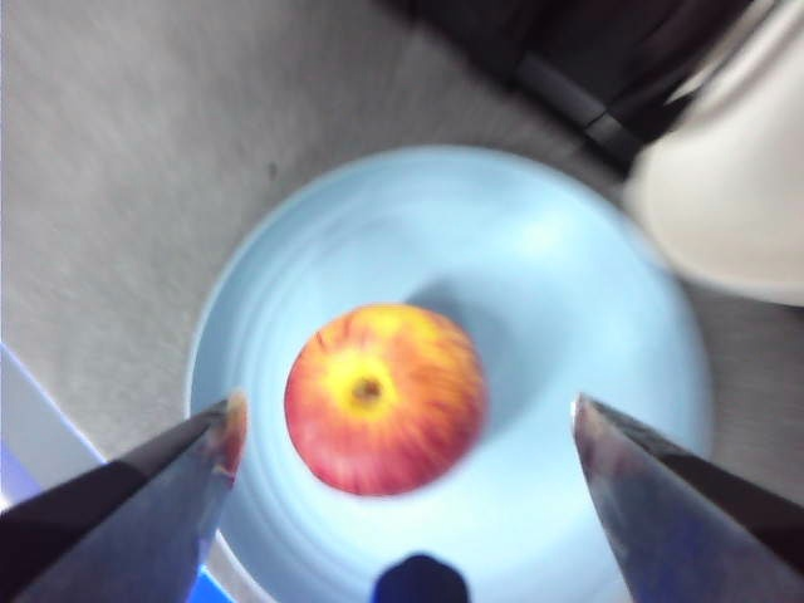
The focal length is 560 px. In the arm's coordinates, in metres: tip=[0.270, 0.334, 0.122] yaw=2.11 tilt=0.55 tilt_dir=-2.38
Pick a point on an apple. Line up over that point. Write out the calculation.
Apple: pixel (383, 396)
Spot straight below the gripper: (429, 405)
Error right in the picture ≈ -0.015 m
Error up in the picture ≈ 0.003 m
Picture right, in the arm's axes = (cos(yaw), sin(yaw)) = (cos(2.11), sin(2.11)) = (-0.513, 0.858)
Picture up, in the arm's axes = (-sin(yaw), cos(yaw)) = (-0.858, -0.513)
Move = error right · picture right + error up · picture up = -0.015 · (-0.513, 0.858) + 0.003 · (-0.858, -0.513) = (0.005, -0.014) m
New position = tip + move = (0.270, 0.334) + (0.005, -0.014) = (0.275, 0.320) m
Distance to move = √(0.005² + (-0.014)²) = 0.015 m
Lined up already (within 0.02 m)? 0.015 < 0.02, so yes
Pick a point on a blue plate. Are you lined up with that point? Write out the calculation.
Blue plate: pixel (565, 289)
Spot straight below the gripper: (429, 405)
Error right in the picture ≈ 0.052 m
Error up in the picture ≈ 0.047 m
Picture right, in the arm's axes = (cos(yaw), sin(yaw)) = (cos(2.11), sin(2.11)) = (-0.513, 0.858)
Picture up, in the arm's axes = (-sin(yaw), cos(yaw)) = (-0.858, -0.513)
Move = error right · picture right + error up · picture up = 0.052 · (-0.513, 0.858) + 0.047 · (-0.858, -0.513) = (-0.067, 0.021) m
New position = tip + move = (0.270, 0.334) + (-0.067, 0.021) = (0.203, 0.355) m
Distance to move = √((-0.067)² + 0.021²) = 0.070 m
Lined up (within 0.02 m)? 0.070 ≥ 0.02, so no
